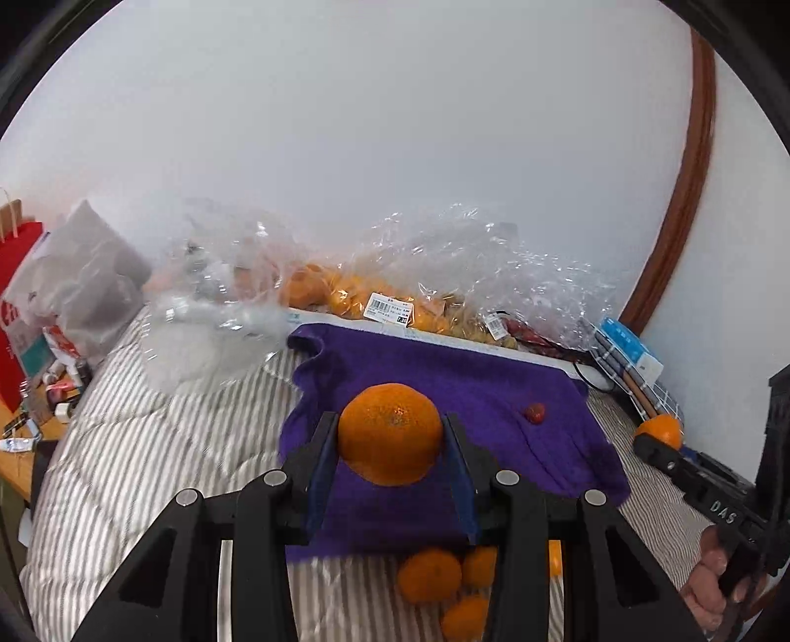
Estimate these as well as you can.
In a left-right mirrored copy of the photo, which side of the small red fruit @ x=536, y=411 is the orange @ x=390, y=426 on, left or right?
right
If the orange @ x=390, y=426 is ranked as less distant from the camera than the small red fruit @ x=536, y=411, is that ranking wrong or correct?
correct
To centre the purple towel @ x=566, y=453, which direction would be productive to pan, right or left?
right
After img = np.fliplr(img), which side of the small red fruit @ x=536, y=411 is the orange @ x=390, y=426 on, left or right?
right
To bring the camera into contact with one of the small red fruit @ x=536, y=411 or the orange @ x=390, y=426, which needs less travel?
the orange
